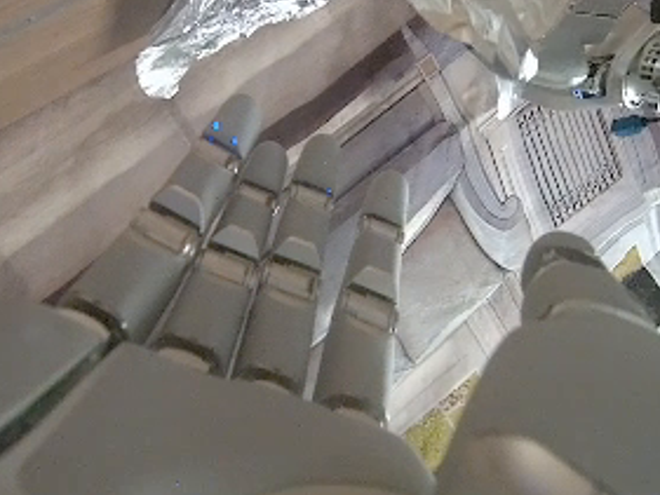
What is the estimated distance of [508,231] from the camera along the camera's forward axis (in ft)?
2.614

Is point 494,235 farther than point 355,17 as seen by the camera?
Yes

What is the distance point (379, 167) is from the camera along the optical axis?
68.6 cm

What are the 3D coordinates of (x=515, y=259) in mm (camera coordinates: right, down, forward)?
(280, 17, 812)

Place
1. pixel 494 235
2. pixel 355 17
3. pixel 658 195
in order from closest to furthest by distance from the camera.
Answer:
pixel 355 17 → pixel 494 235 → pixel 658 195

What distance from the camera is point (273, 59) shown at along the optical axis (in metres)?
0.651

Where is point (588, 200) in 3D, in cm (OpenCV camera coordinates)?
(40.1, -6.8, 84.3)

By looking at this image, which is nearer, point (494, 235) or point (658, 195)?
point (494, 235)

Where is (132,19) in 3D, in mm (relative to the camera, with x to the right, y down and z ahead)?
(-175, -186, 455)

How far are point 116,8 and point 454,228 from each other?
1.691ft

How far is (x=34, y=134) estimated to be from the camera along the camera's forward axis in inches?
22.00

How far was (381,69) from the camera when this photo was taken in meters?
0.692

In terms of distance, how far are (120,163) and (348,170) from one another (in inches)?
10.97

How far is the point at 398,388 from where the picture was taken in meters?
0.763

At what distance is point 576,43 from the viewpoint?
40.0 centimetres

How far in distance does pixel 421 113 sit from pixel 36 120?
1.534 ft

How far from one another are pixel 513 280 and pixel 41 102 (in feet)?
2.209

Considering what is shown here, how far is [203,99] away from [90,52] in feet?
0.540

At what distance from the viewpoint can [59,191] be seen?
572mm

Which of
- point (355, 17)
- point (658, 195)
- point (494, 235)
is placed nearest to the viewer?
point (355, 17)

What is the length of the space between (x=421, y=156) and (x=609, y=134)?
1.098 feet

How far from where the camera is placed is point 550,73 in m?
0.405
